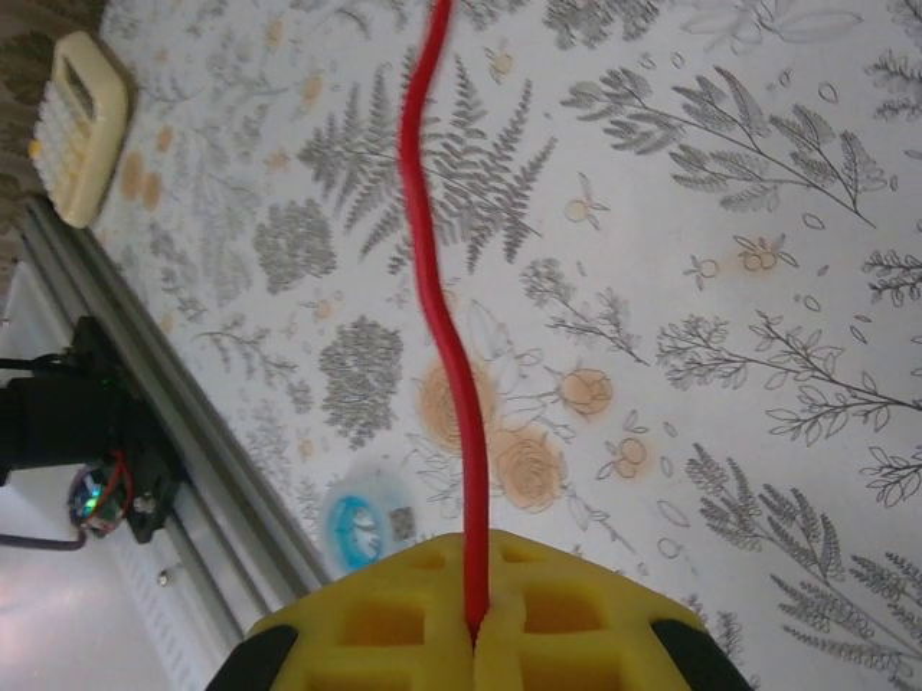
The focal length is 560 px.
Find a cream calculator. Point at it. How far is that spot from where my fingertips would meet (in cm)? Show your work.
Where the fingertips would meet: pixel (472, 559), depth ≈ 9.3 cm
Cream calculator: pixel (84, 104), depth ≈ 43.9 cm
Ahead = object depth − fingertip depth = 43.9 − 9.3 = 34.6 cm
Right of the fingertips ≈ -30.2 cm
Down from the fingertips ≈ -22.6 cm
Total distance = √(ahead² + right² + down²) = √(34.6² + (-30.2)² + (-22.6)²) = 51.2 cm
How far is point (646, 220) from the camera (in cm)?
18.9
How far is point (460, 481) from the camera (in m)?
0.230
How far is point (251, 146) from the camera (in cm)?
33.6
